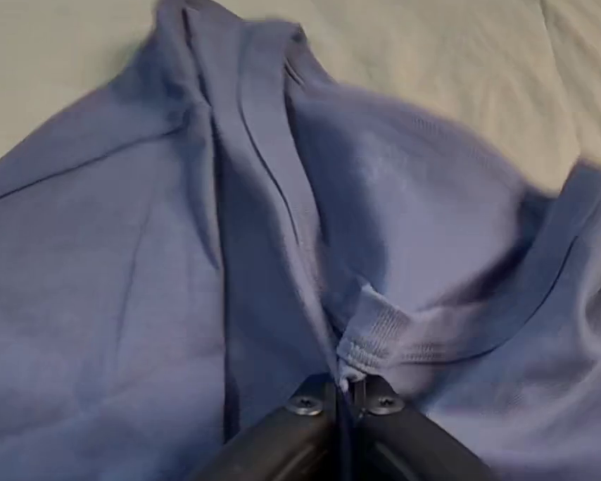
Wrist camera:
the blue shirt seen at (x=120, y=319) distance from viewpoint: 13.5 cm
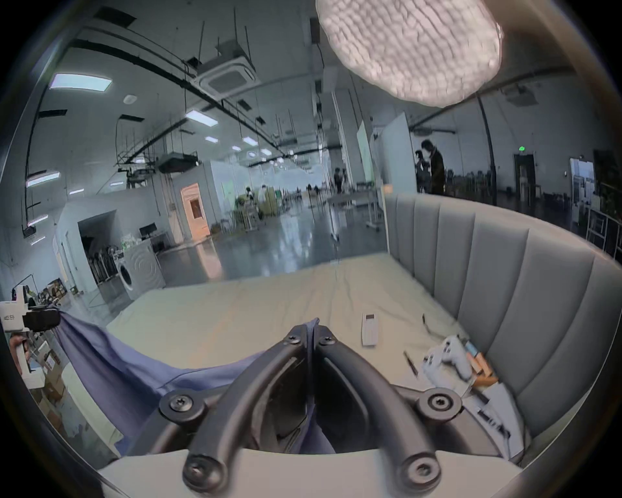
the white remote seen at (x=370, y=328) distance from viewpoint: 53.5 cm
